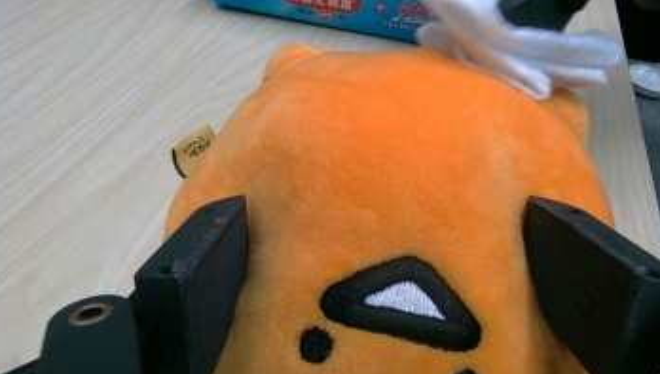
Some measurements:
The distance from the camera to pixel (x=55, y=31) is 308 mm.
The distance between the lens and the plush toy seen at (x=393, y=179) is 83 mm.
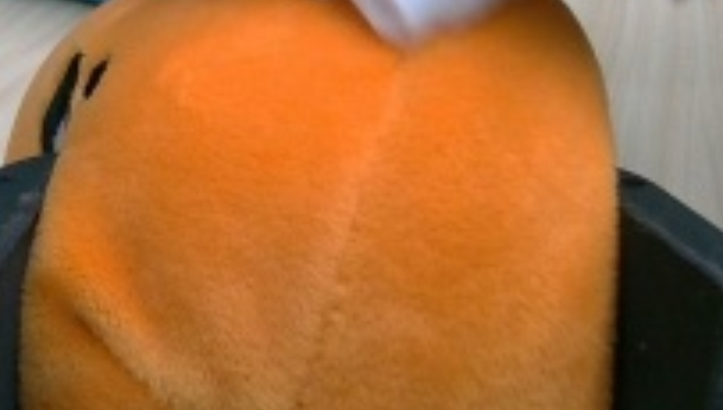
The distance from the camera to the plush toy seen at (x=322, y=244) is 70 mm.
The distance between the lens and pixel (x=411, y=272) is 72 mm.
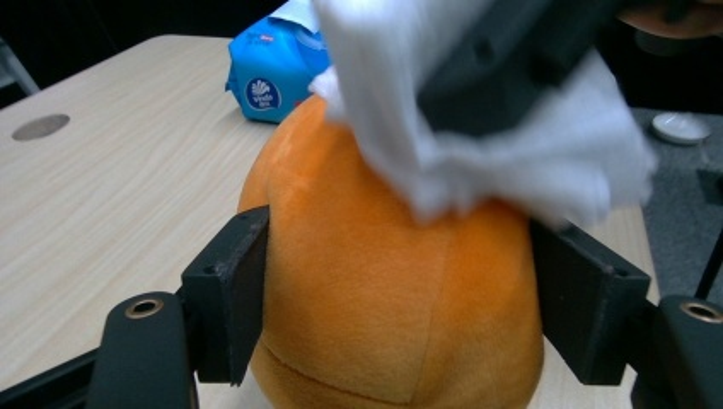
The distance from the camera to the orange plush toy seen at (x=375, y=288) is 70 mm.
The distance between the lens and pixel (x=74, y=339) is 190 mm.
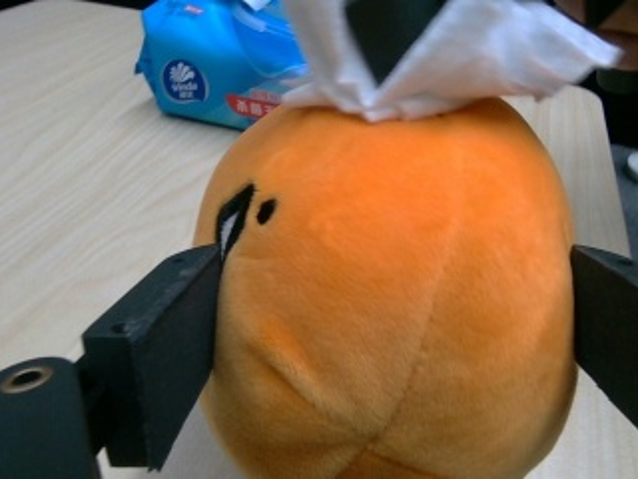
The distance from the camera to the plush ball seen at (x=401, y=290) is 68 mm.
The distance between the lens and pixel (x=294, y=328) is 72 mm.
